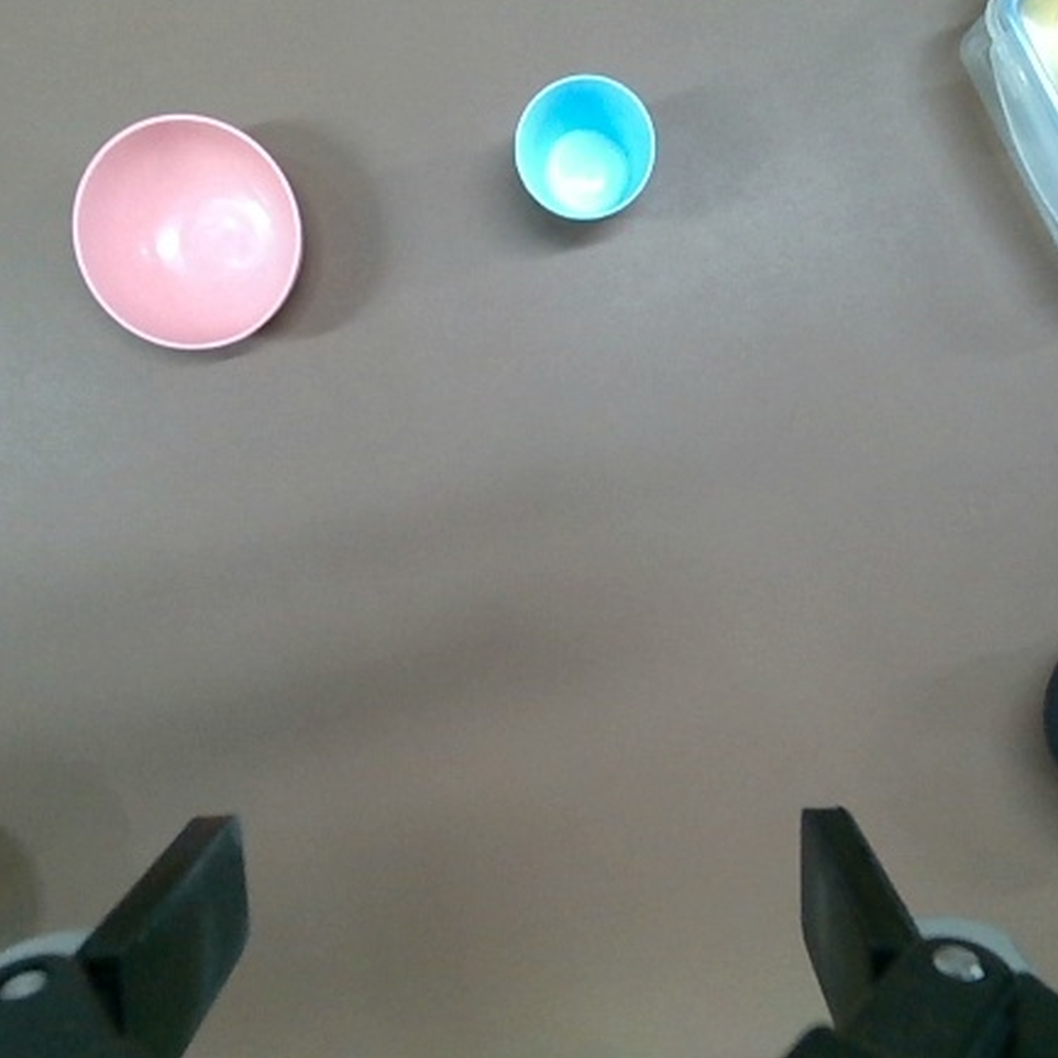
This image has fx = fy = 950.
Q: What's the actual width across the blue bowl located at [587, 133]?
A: roughly 7.9 centimeters
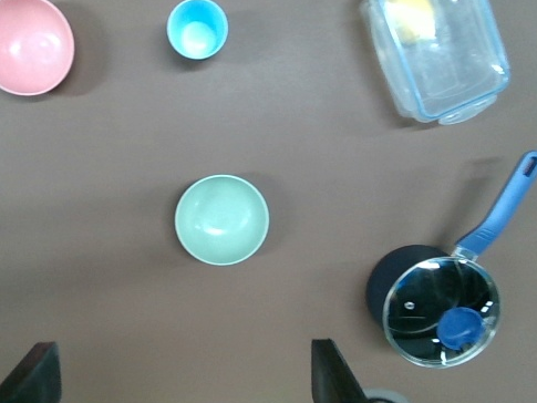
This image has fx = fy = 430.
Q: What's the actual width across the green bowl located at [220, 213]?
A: roughly 14.1 centimeters
